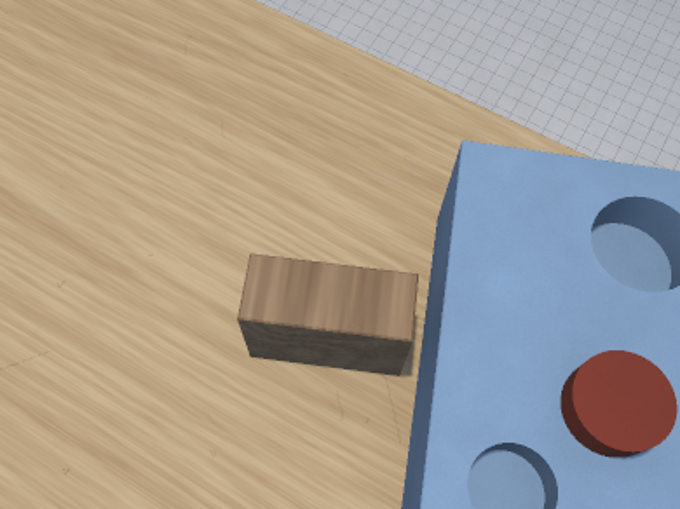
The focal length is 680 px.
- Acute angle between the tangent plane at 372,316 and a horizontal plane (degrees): 0°
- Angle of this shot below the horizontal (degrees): 64°
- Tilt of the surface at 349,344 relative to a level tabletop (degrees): 90°
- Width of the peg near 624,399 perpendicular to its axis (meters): 0.04 meters
